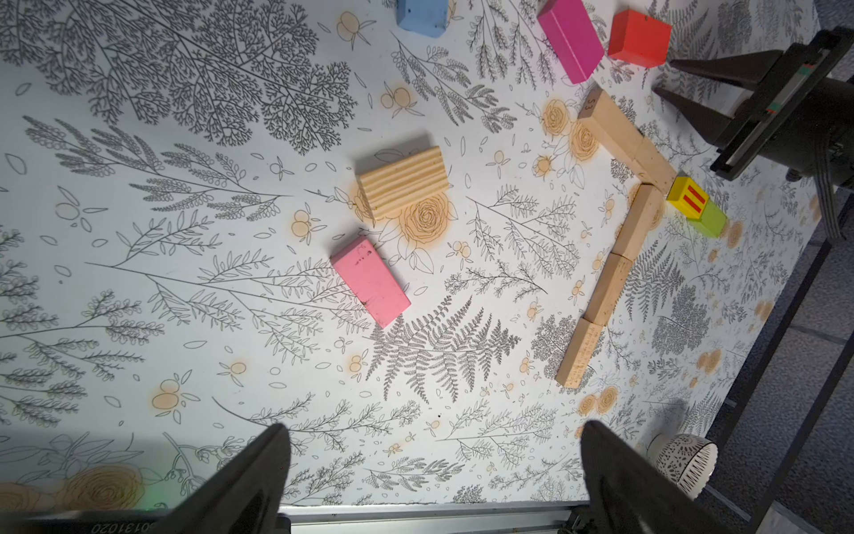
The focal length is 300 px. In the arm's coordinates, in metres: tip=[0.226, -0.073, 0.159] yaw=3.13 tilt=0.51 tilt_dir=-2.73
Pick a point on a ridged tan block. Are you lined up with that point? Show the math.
Ridged tan block: pixel (410, 179)
Going straight down, the gripper lands at: (342, 290)
Offset right in the picture ≈ 0.048 m
Offset up in the picture ≈ 0.074 m
Picture right, in the arm's axes = (cos(yaw), sin(yaw)) = (cos(3.13), sin(3.13)) = (-1.000, 0.012)
Picture up, in the arm's axes = (-sin(yaw), cos(yaw)) = (-0.012, -1.000)
Move = offset right × picture right + offset up × picture up = 0.048 × (-1.000, 0.012) + 0.074 × (-0.012, -1.000) = (-0.049, -0.073) m
Target = tip + move = (0.226, -0.073) + (-0.049, -0.073) = (0.177, -0.146) m
Length of the move = √((-0.049)² + (-0.073)²) = 0.088 m
Lined up (within 0.02 m)? 0.088 ≥ 0.02, so no
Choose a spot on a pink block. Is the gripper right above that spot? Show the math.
Pink block: pixel (360, 265)
Going straight down, the gripper lands at: (342, 290)
Offset right in the picture ≈ 0.011 m
Offset up in the picture ≈ 0.020 m
Picture right, in the arm's axes = (cos(yaw), sin(yaw)) = (cos(3.13), sin(3.13)) = (-1.000, 0.012)
Picture up, in the arm's axes = (-sin(yaw), cos(yaw)) = (-0.012, -1.000)
Move = offset right × picture right + offset up × picture up = 0.011 × (-1.000, 0.012) + 0.020 × (-0.012, -1.000) = (-0.011, -0.020) m
Target = tip + move = (0.226, -0.073) + (-0.011, -0.020) = (0.215, -0.093) m
Length of the move = √((-0.011)² + (-0.020)²) = 0.023 m
Lined up (within 0.02 m)? 0.023 ≥ 0.02, so no
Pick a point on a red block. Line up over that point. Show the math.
Red block: pixel (638, 45)
Going straight down, the gripper lands at: (342, 290)
Offset right in the picture ≈ 0.258 m
Offset up in the picture ≈ 0.176 m
Picture right, in the arm's axes = (cos(yaw), sin(yaw)) = (cos(3.13), sin(3.13)) = (-1.000, 0.012)
Picture up, in the arm's axes = (-sin(yaw), cos(yaw)) = (-0.012, -1.000)
Move = offset right × picture right + offset up × picture up = 0.258 × (-1.000, 0.012) + 0.176 × (-0.012, -1.000) = (-0.260, -0.173) m
Target = tip + move = (0.226, -0.073) + (-0.260, -0.173) = (-0.034, -0.246) m
Length of the move = √((-0.260)² + (-0.173)²) = 0.312 m
Lined up already (within 0.02 m)? 0.312 ≥ 0.02, so no
